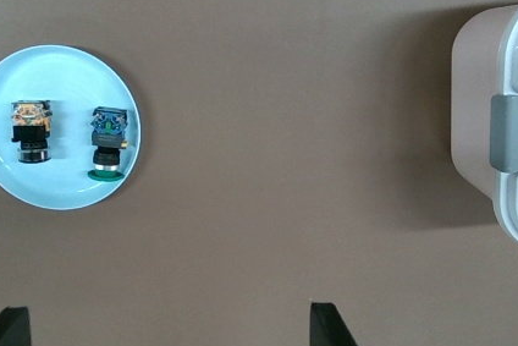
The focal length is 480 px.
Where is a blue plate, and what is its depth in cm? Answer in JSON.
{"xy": [65, 75], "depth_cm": 51.8}
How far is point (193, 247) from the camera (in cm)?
56.7
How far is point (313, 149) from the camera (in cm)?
54.0
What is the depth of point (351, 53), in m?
0.515
